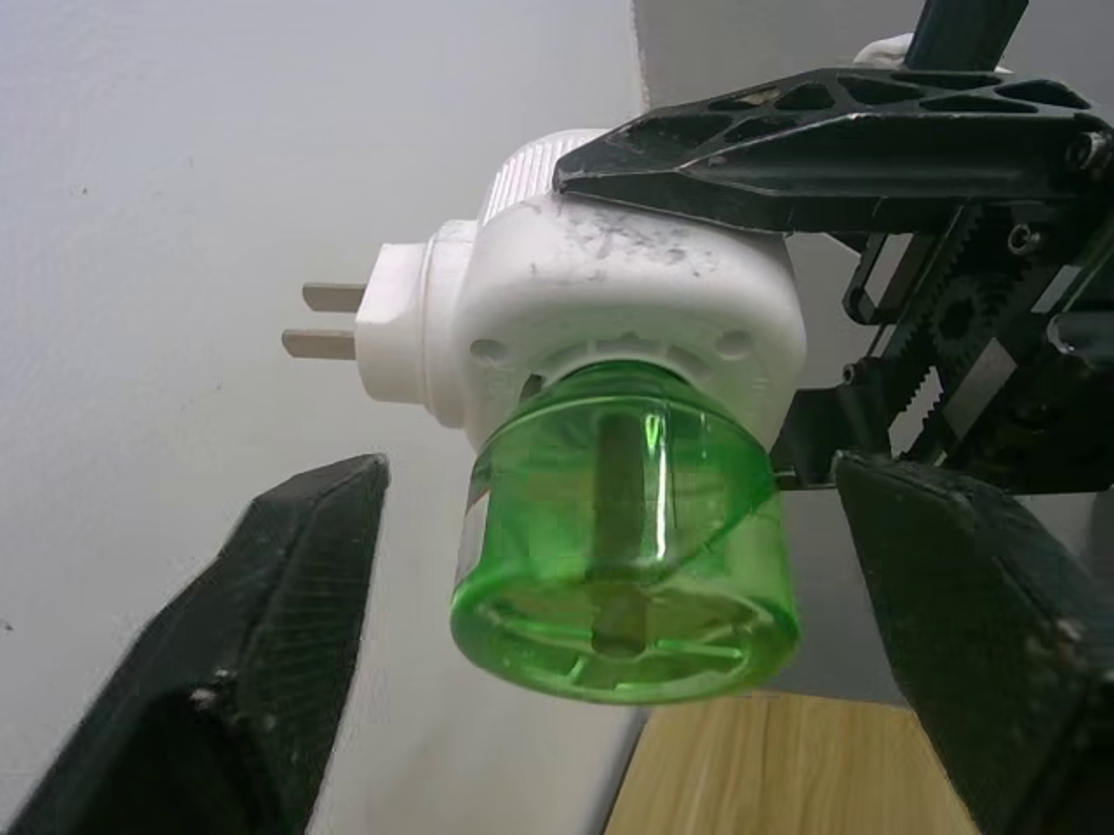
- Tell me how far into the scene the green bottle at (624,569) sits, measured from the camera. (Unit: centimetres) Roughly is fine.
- About 8 cm
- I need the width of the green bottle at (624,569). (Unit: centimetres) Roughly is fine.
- About 4 cm
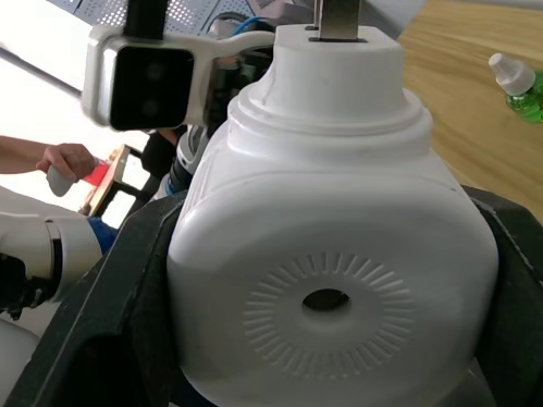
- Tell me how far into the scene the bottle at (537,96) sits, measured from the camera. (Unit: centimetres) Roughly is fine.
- About 42 cm
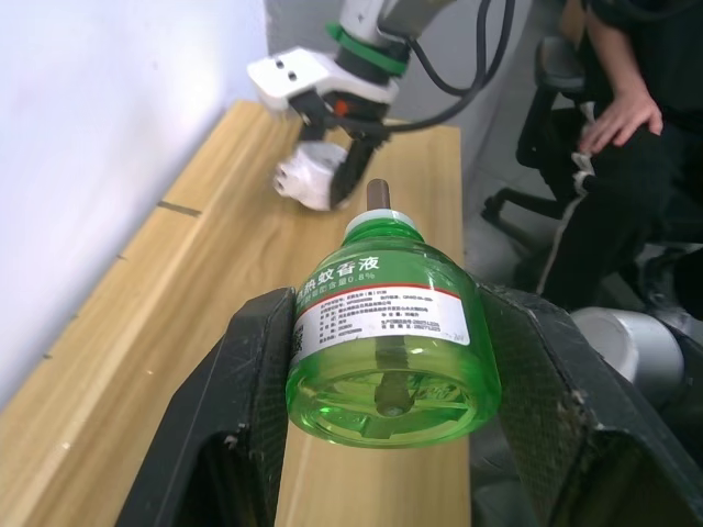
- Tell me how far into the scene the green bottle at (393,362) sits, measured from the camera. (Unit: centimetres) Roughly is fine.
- About 7 cm
